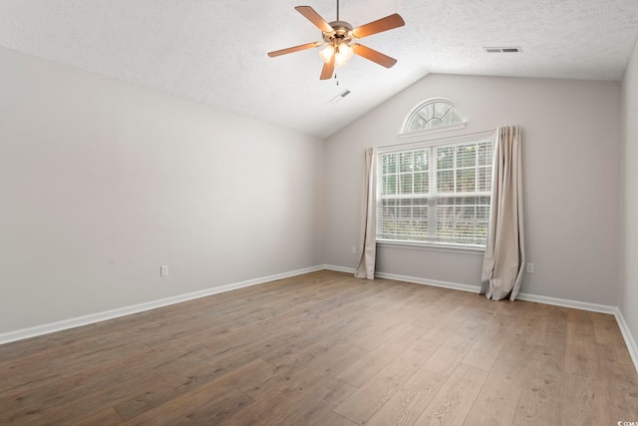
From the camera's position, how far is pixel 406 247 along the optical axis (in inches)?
196

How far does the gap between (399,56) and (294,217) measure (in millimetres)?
2976

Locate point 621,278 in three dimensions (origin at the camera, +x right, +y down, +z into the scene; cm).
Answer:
(316, 69, 320)

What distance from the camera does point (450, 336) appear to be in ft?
9.14

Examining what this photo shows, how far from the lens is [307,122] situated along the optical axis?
17.2 ft

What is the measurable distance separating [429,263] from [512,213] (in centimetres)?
137

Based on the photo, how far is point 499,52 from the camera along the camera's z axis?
3.38 metres

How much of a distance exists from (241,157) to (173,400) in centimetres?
340

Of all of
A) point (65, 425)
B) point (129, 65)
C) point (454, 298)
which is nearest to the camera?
point (65, 425)

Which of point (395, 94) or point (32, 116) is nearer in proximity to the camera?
point (32, 116)

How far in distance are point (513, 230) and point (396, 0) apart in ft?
9.95

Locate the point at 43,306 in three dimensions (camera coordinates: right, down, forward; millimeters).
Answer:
(-2563, 871, 2846)

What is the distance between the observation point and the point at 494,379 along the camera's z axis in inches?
81.2

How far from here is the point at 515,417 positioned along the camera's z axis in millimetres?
1673

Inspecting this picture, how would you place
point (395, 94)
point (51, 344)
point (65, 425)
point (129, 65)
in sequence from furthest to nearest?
point (395, 94) > point (129, 65) > point (51, 344) > point (65, 425)

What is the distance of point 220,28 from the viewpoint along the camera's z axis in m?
2.93

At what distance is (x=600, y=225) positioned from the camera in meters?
3.47

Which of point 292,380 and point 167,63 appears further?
point 167,63

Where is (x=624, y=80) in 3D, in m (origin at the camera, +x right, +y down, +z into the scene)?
(3.19, -1.38, 3.20)

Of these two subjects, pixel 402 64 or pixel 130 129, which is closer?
pixel 130 129

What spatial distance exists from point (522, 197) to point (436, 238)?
1.29 meters

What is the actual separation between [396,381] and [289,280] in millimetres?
3126

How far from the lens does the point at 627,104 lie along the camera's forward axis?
2984 mm
